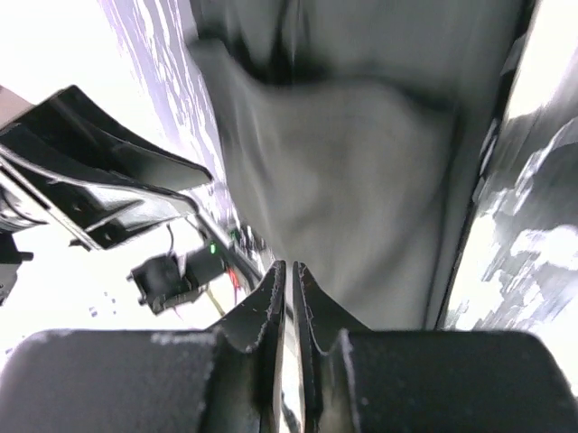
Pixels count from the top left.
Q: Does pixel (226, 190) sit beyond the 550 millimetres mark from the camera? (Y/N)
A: N.
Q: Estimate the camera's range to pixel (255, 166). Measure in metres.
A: 0.267 metres.
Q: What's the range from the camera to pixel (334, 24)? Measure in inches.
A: 6.0 inches.
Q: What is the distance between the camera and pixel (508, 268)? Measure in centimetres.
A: 13.7 centimetres.
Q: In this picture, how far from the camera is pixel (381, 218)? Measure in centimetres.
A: 18.0 centimetres.
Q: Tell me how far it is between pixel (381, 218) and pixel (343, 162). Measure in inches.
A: 1.4 inches.
